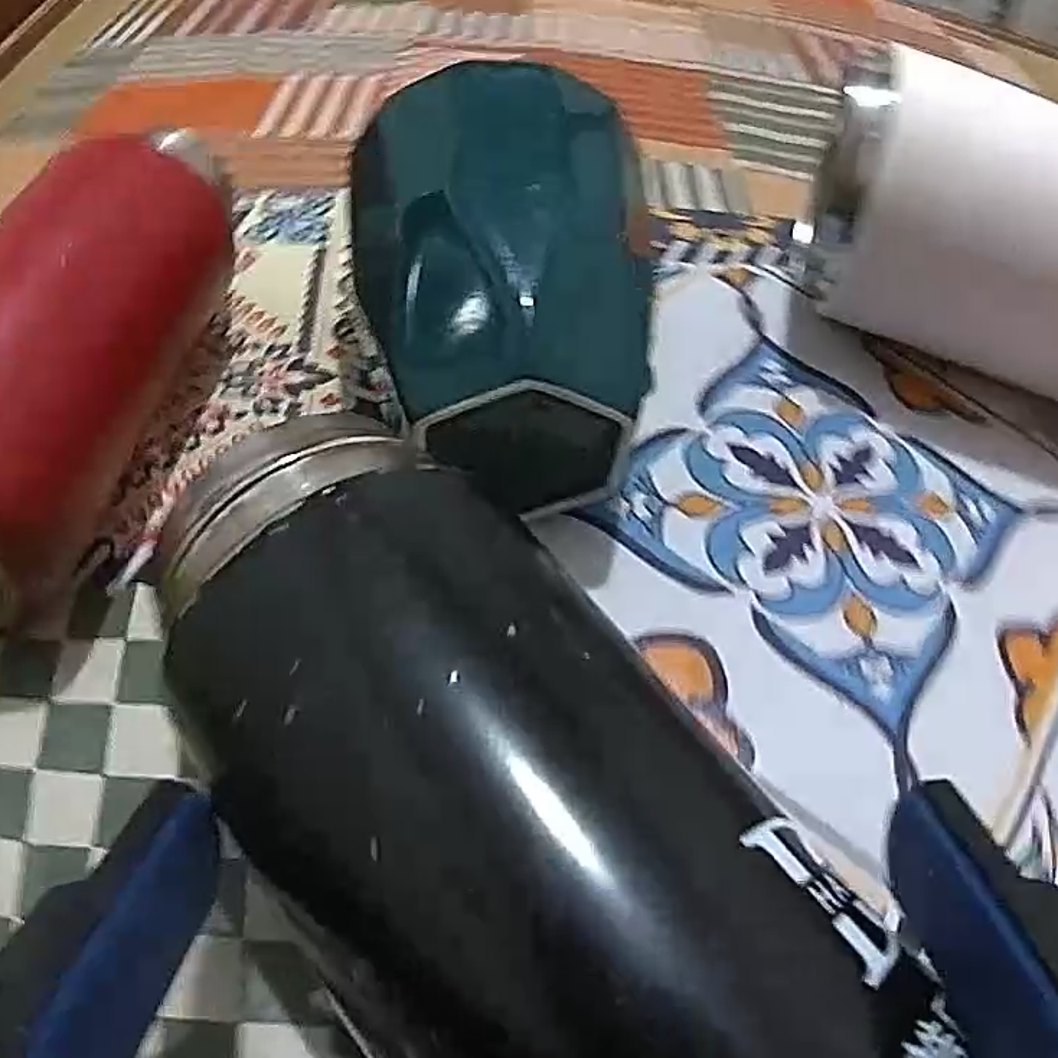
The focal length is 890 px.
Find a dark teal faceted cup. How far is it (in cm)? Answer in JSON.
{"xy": [513, 286], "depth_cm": 15.6}
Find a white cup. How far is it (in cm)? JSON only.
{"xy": [1047, 257], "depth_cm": 18.6}
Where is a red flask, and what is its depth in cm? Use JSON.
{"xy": [38, 372], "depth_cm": 14.3}
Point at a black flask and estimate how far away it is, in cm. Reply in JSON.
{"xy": [557, 776], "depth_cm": 9.6}
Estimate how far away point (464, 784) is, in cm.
9.5
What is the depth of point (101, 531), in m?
0.180
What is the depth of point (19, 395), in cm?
13.9
